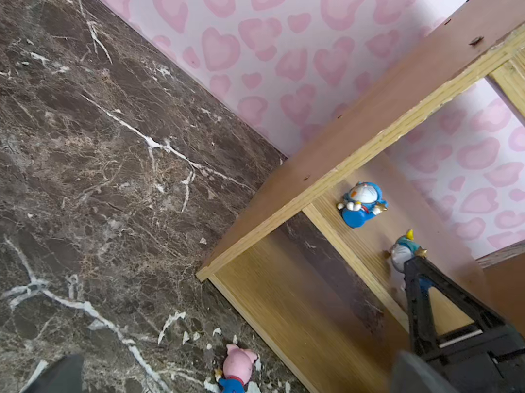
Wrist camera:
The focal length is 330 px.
The blue-white figurine located at 362,205 lies to the gripper's right.
The approach depth from the fingertips to the blue-white figurine located at 362,205 is about 19.2 centimeters.
